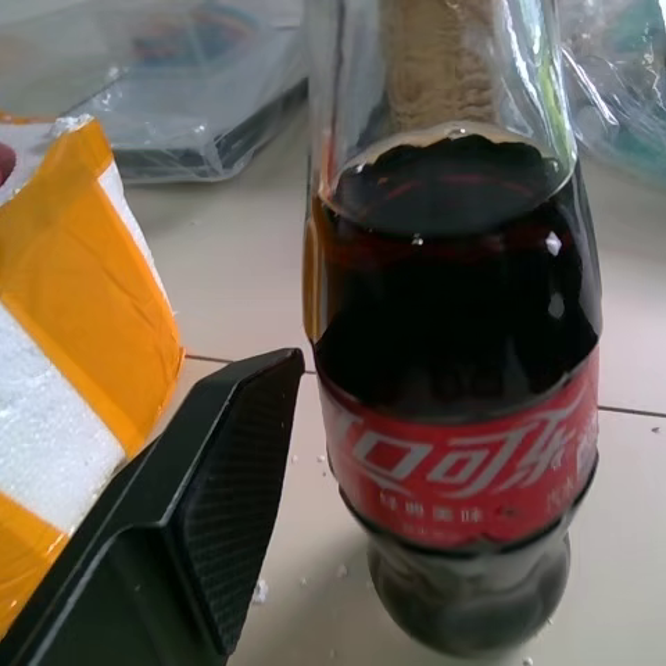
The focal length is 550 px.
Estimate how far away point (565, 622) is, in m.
0.139
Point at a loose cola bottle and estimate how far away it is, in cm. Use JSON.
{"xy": [453, 418], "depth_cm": 7.6}
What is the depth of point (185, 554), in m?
0.060
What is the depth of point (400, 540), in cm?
9.5
